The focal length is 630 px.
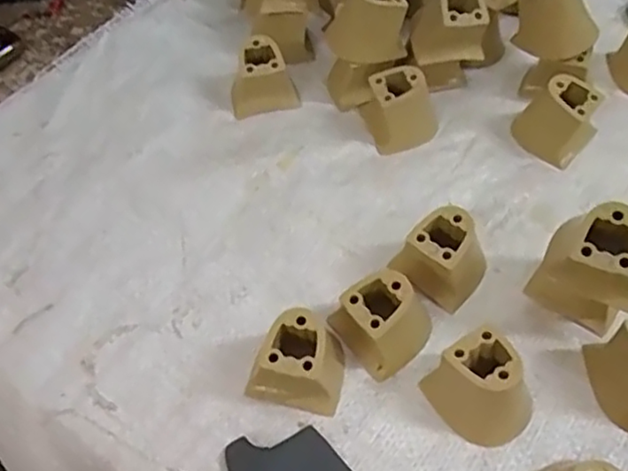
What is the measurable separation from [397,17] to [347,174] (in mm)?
101

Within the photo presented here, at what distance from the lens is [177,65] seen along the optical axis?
1.478ft

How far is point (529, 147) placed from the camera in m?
0.39

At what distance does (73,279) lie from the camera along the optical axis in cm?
34.5

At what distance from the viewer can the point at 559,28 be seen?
38.4 cm

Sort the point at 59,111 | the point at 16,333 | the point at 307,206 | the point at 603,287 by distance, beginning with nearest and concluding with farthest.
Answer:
the point at 603,287
the point at 16,333
the point at 307,206
the point at 59,111

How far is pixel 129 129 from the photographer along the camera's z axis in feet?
1.35

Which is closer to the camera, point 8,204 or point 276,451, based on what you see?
point 276,451

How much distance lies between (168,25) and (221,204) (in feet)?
0.59

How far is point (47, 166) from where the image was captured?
0.40 m

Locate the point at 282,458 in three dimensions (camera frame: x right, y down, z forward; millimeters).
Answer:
(-14, 102, 288)

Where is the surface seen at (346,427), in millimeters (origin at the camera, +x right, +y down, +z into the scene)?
(15, 90, 296)

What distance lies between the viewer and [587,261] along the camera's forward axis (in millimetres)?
275

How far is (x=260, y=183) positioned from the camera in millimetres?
380

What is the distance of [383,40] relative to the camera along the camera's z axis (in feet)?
1.28

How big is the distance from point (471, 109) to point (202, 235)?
19.5cm

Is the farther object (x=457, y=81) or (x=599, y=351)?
(x=457, y=81)

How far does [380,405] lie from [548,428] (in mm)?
78

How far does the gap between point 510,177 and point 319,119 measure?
12.7 centimetres

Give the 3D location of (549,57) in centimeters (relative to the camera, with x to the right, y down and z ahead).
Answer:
(14.8, -11.2, 39.7)

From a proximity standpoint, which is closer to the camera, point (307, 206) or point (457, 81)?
point (307, 206)

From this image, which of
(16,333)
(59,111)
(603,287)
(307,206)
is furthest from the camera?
(59,111)

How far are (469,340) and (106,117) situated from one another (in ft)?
0.91
